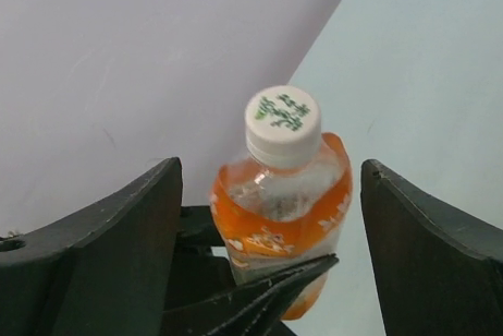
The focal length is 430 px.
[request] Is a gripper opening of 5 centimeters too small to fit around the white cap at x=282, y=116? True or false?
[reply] False
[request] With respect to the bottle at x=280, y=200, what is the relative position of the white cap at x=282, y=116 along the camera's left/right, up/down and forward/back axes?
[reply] Right: 0.1 centimeters / up: 3.5 centimeters / back: 2.0 centimeters
